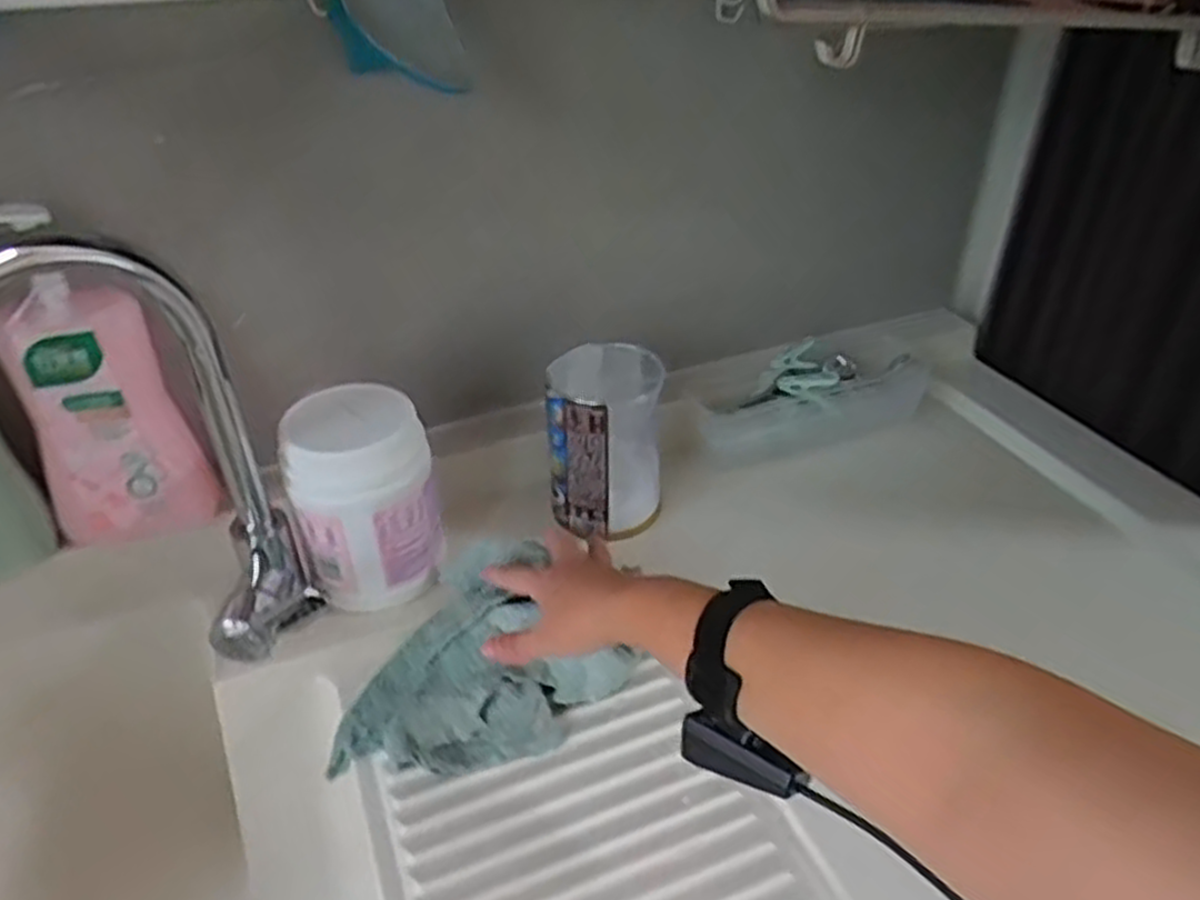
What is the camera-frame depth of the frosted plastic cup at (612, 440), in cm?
73.9
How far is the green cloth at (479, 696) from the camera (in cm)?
60.8
